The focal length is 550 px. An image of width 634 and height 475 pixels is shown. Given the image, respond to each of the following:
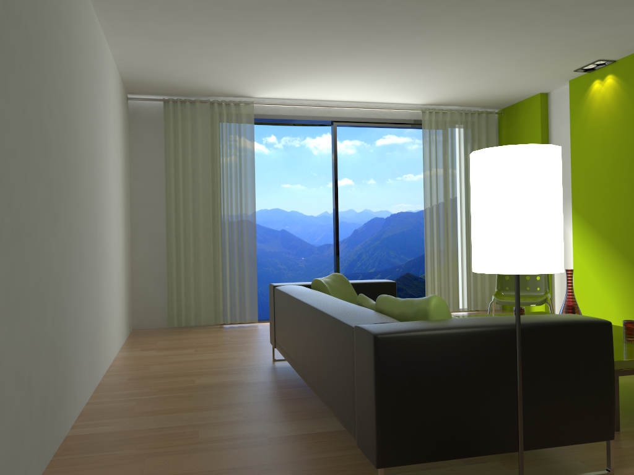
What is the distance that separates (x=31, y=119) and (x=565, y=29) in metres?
4.05

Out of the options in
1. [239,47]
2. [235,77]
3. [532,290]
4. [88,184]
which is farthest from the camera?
[235,77]

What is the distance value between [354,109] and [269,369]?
3.82m

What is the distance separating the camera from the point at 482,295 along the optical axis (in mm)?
7046

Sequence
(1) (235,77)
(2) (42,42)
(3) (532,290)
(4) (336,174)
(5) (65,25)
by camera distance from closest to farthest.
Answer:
(2) (42,42) → (5) (65,25) → (3) (532,290) → (1) (235,77) → (4) (336,174)

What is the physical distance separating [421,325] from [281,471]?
34.3 inches

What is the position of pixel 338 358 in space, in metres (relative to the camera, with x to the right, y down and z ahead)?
(0.10, 0.54, 2.43)

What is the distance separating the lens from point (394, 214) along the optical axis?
13.0 m

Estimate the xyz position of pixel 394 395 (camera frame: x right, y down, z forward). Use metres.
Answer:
(0.27, 0.56, 1.96)

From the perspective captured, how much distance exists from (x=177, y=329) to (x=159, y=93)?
8.66 ft

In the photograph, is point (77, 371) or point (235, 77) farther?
point (235, 77)

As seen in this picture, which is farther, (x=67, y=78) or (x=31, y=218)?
(x=67, y=78)

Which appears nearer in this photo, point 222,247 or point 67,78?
point 67,78

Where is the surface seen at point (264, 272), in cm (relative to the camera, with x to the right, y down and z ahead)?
(-122, 81, 1276)

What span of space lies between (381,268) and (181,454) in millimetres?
10741

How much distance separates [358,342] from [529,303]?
3.03 m

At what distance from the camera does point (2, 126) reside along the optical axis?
1887 mm

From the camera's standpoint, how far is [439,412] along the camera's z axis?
200 centimetres

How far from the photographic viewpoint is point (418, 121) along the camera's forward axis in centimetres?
700

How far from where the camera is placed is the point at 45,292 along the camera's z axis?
2.42 m

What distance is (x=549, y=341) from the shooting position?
2110 millimetres

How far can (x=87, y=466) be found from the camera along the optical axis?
2.39 meters

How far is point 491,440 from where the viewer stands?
205 centimetres
